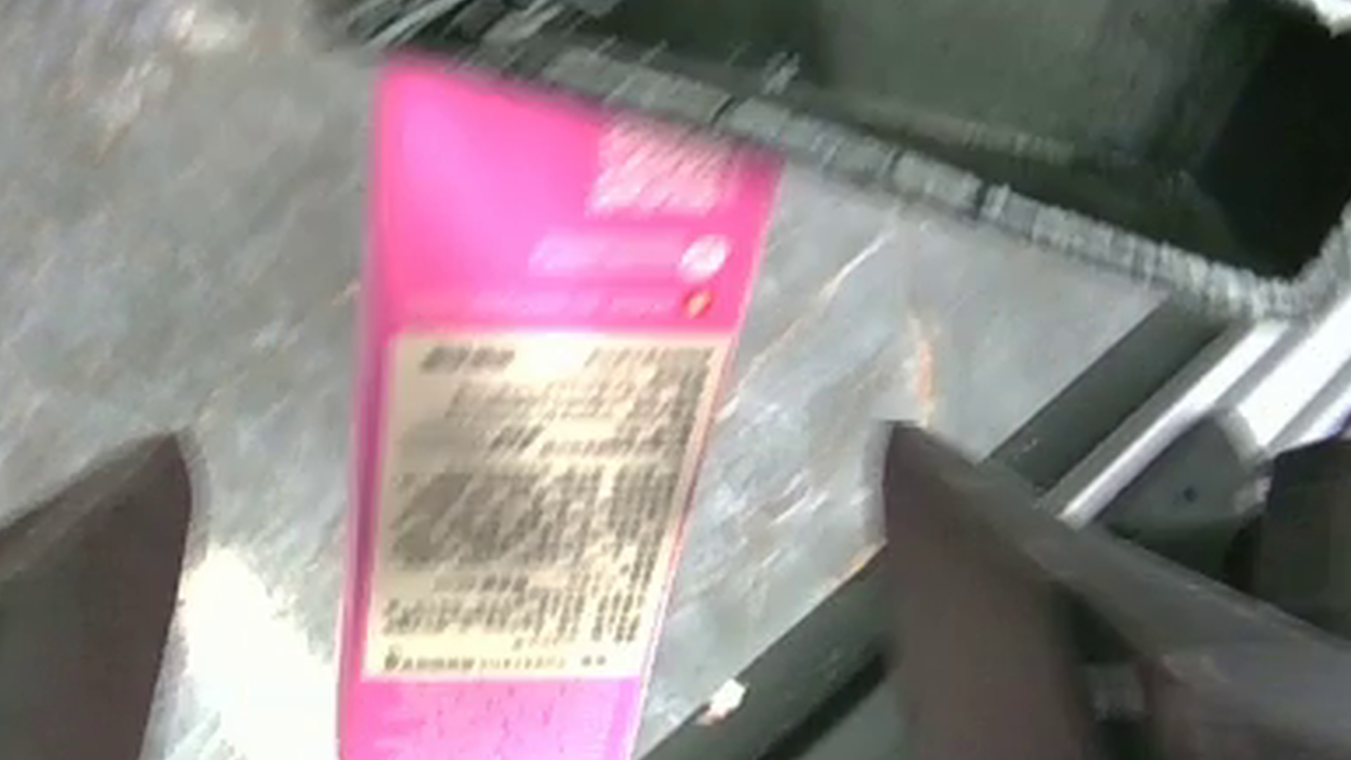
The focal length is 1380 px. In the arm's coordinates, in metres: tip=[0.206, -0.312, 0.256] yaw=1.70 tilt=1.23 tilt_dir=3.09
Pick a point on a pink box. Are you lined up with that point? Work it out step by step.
Pink box: pixel (565, 253)
Where the gripper would land, going straight down: (533, 466)
Offset right in the picture ≈ -0.010 m (as if seen from straight overhead; perspective puts the point's pixel right of the landing spot)
Offset up in the picture ≈ 0.014 m
Picture right, in the arm's axes = (cos(yaw), sin(yaw)) = (cos(1.70), sin(1.70)) = (-0.129, 0.992)
Picture up, in the arm's axes = (-sin(yaw), cos(yaw)) = (-0.992, -0.129)
Move = offset right × picture right + offset up × picture up = -0.010 × (-0.129, 0.992) + 0.014 × (-0.992, -0.129) = (-0.013, -0.012) m
Target = tip + move = (0.206, -0.312) + (-0.013, -0.012) = (0.193, -0.324) m
Length of the move = √((-0.013)² + (-0.012)²) = 0.018 m
Lined up (within 0.02 m)? 0.018 < 0.02, so yes
